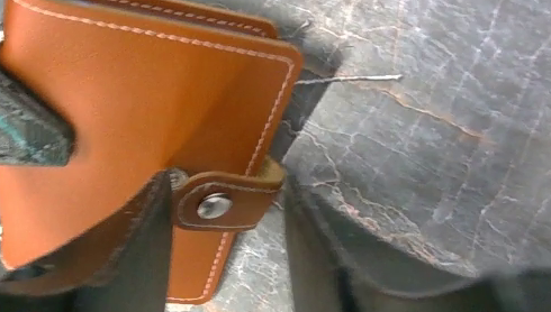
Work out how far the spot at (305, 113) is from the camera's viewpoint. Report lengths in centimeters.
15.5 centimeters.
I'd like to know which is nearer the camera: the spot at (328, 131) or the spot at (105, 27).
The spot at (105, 27).
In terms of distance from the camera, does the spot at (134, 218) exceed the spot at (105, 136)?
No.
